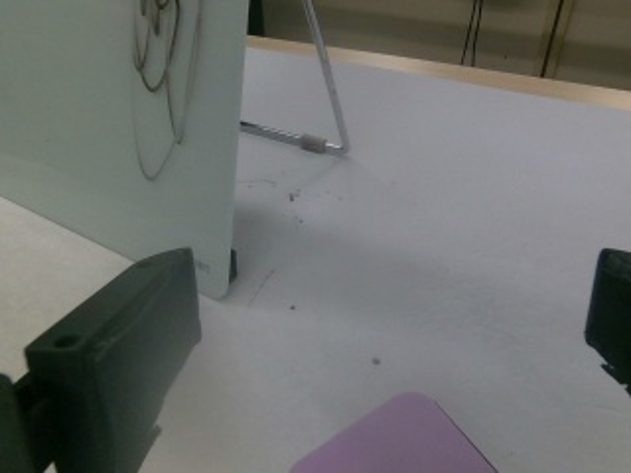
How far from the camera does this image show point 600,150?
0.289 meters

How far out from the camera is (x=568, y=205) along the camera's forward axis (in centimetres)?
24.3

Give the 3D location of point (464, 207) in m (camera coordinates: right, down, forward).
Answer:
(0.088, -0.017, 0.247)

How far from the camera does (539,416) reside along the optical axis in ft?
0.478

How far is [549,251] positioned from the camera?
213 millimetres

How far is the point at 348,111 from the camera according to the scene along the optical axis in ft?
1.220

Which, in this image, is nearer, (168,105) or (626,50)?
(168,105)

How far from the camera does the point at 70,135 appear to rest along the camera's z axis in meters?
0.234

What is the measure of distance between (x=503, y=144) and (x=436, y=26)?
123.0cm

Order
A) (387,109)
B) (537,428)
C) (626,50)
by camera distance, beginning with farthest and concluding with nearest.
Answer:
(626,50) → (387,109) → (537,428)

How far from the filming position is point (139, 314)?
2.78 inches

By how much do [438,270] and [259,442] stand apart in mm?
113

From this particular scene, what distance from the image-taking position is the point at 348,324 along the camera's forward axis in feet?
0.611

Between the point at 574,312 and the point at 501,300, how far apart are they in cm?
3.1

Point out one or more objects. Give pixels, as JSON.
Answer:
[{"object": "wire stand", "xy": [332, 89]}]

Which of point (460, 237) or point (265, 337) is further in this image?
point (460, 237)

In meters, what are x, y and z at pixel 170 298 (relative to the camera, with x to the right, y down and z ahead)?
(-0.026, 0.011, 0.080)

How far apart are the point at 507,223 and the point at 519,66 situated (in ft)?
4.324
